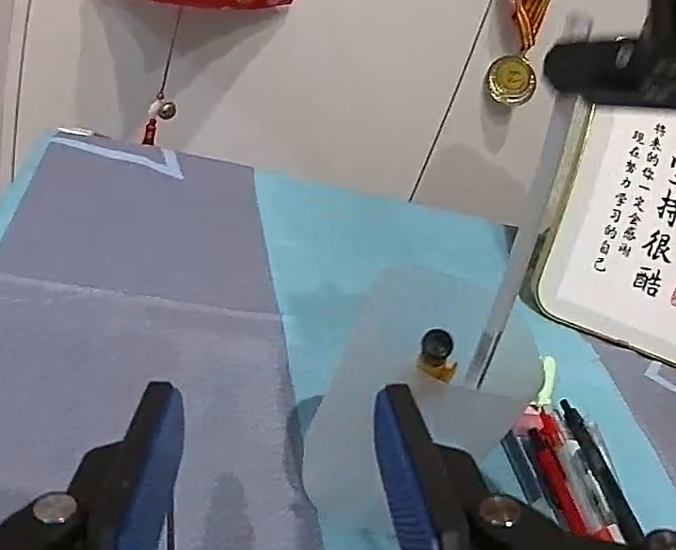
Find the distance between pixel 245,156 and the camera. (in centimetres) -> around 69.3 centimeters
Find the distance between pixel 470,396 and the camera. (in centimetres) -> around 18.2 centimeters
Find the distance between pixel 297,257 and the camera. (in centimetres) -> around 39.0 centimeters
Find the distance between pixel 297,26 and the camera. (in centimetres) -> around 60.7 centimeters
